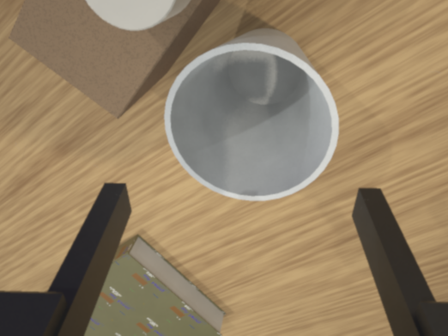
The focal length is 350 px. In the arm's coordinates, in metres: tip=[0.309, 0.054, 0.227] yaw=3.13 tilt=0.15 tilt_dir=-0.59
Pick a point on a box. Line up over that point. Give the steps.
Box: pixel (109, 48)
Where the gripper would land: (270, 65)
Offset right in the picture ≈ -0.077 m
Offset up in the picture ≈ 0.029 m
Picture right, in the arm's axes = (cos(yaw), sin(yaw)) = (cos(3.13), sin(3.13)) = (-1.000, 0.012)
Picture up, in the arm's axes = (-sin(yaw), cos(yaw)) = (-0.012, -1.000)
Move = offset right × picture right + offset up × picture up = -0.077 × (-1.000, 0.012) + 0.029 × (-0.012, -1.000) = (0.077, -0.030) m
New position = tip + move = (0.309, 0.054) + (0.077, -0.030) = (0.386, 0.024) m
Distance to move = √(0.077² + (-0.030)²) = 0.083 m
Lined up before moving (within 0.02 m)? 0.083 ≥ 0.02, so no
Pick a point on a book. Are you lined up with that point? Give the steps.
Book: pixel (151, 298)
Where the gripper would land: (270, 65)
Offset right in the picture ≈ -0.107 m
Offset up in the picture ≈ -0.242 m
Picture right, in the arm's axes = (cos(yaw), sin(yaw)) = (cos(3.13), sin(3.13)) = (-1.000, 0.012)
Picture up, in the arm's axes = (-sin(yaw), cos(yaw)) = (-0.012, -1.000)
Move = offset right × picture right + offset up × picture up = -0.107 × (-1.000, 0.012) + (-0.242) × (-0.012, -1.000) = (0.110, 0.241) m
New position = tip + move = (0.309, 0.054) + (0.110, 0.241) = (0.419, 0.295) m
Distance to move = √(0.110² + 0.241²) = 0.265 m
Lined up (within 0.02 m)? 0.265 ≥ 0.02, so no
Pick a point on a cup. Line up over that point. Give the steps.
Cup: pixel (252, 118)
Where the gripper would land: (270, 65)
Offset right in the picture ≈ -0.010 m
Offset up in the picture ≈ -0.032 m
Picture right, in the arm's axes = (cos(yaw), sin(yaw)) = (cos(3.13), sin(3.13)) = (-1.000, 0.012)
Picture up, in the arm's axes = (-sin(yaw), cos(yaw)) = (-0.012, -1.000)
Move = offset right × picture right + offset up × picture up = -0.010 × (-1.000, 0.012) + (-0.032) × (-0.012, -1.000) = (0.010, 0.032) m
New position = tip + move = (0.309, 0.054) + (0.010, 0.032) = (0.319, 0.086) m
Distance to move = √(0.010² + 0.032²) = 0.034 m
Lined up before moving (within 0.02 m)? 0.034 ≥ 0.02, so no
